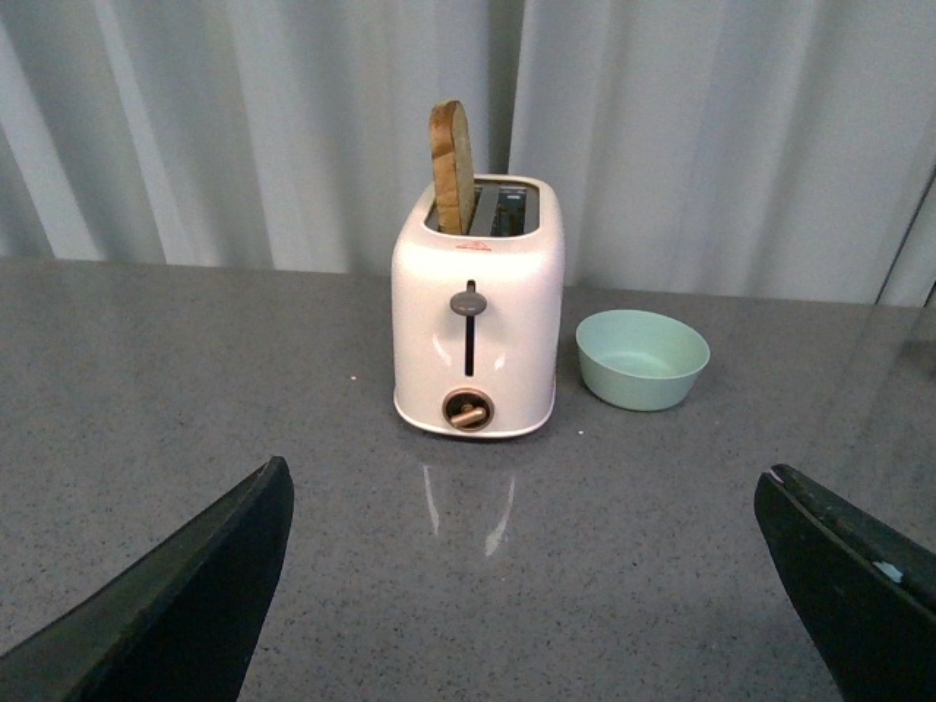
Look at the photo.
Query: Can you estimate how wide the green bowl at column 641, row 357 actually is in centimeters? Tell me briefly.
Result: Looks like 11.5 cm.
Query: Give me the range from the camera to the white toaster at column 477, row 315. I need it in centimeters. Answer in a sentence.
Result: That's 37.8 cm.
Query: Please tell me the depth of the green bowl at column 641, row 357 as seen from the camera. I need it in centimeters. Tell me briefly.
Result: 58.3 cm from the camera.
